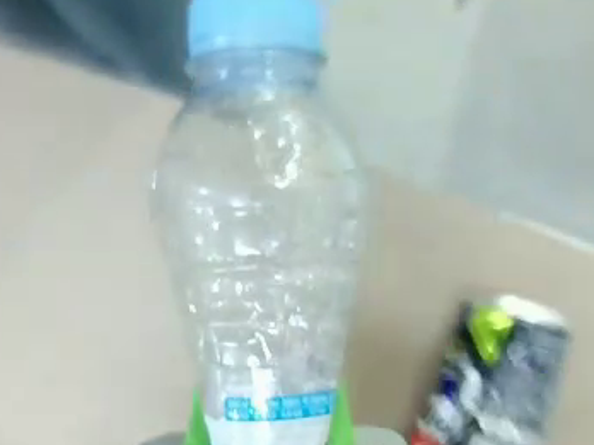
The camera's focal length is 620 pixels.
Q1. Find the depth of the spot at [477, 108]. (Unit: cm)
A1. 121.4

Q2. Depth check: is the spot at [393, 55] in front of the spot at [337, 231] from the camera's point of view?
A2. No

Q3. What distance separates the spot at [214, 237] from the camera (cm)?
A3. 11.4

